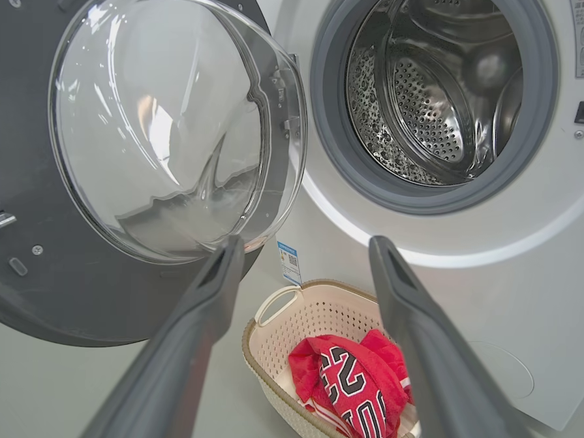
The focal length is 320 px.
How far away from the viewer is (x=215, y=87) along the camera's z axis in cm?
27.6

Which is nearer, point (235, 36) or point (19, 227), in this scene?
point (19, 227)

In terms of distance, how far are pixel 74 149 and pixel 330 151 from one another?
1.206ft

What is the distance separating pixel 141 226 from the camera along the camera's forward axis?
27.1cm

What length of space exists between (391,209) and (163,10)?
37.7 cm

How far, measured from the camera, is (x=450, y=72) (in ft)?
2.126

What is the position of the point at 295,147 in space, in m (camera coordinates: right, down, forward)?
(0.004, -0.085, 0.379)

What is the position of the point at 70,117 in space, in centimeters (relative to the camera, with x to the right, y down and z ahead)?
(-15.4, -7.0, 21.7)

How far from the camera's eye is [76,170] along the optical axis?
229 millimetres

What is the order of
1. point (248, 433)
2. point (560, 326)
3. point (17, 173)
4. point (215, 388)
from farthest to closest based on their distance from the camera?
point (215, 388) → point (248, 433) → point (560, 326) → point (17, 173)

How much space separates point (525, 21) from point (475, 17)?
382 millimetres

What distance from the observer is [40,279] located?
22.1cm

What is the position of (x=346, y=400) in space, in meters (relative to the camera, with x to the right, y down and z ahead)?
(0.073, 0.246, 0.438)

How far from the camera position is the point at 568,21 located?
258 mm

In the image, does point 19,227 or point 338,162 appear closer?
point 19,227

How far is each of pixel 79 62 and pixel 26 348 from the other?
778 millimetres

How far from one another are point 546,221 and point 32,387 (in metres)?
0.892

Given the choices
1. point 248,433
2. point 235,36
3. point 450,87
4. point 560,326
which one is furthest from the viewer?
point 450,87

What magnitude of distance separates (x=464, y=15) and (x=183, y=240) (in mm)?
653

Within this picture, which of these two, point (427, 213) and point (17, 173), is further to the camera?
point (427, 213)

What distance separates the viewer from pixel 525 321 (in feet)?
1.277

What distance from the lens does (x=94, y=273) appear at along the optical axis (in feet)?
0.843

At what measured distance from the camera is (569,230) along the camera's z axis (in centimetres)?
31.5
